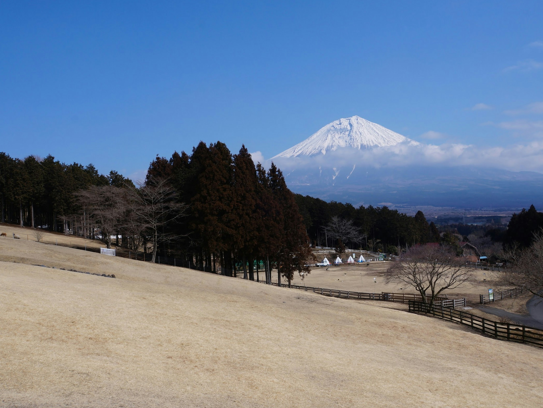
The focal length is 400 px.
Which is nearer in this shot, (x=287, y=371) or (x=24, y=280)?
(x=287, y=371)

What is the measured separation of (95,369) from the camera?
10.1 metres

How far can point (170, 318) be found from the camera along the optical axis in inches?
623

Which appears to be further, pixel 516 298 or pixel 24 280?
pixel 516 298

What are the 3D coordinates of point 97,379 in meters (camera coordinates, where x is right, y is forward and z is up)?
(-4.18, 9.52, -4.22)

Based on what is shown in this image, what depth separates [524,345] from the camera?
19205 mm

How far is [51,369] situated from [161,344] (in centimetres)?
372

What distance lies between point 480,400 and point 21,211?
6549 centimetres

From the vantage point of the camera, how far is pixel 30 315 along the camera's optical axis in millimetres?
12930

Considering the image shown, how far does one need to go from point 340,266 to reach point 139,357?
2349 inches

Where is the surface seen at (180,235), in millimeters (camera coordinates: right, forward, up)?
(-8802, 38386, -3013)

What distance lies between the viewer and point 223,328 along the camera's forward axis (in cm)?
1559

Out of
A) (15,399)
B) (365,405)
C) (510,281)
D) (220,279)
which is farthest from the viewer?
(220,279)

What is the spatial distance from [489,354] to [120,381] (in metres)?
15.1

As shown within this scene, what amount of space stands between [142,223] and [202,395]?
98.0ft

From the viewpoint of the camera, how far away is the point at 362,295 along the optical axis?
3633 cm

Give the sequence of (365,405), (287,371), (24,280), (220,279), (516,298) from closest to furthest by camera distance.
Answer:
(365,405)
(287,371)
(24,280)
(220,279)
(516,298)

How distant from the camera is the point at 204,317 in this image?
661 inches

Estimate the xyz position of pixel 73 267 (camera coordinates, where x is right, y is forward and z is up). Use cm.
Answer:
(-1268, 2547, -407)

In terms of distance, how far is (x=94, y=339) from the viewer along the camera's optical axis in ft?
40.1

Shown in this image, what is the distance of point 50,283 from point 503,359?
65.2 ft

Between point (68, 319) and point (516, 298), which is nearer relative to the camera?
point (68, 319)

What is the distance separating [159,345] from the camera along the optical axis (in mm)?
12718
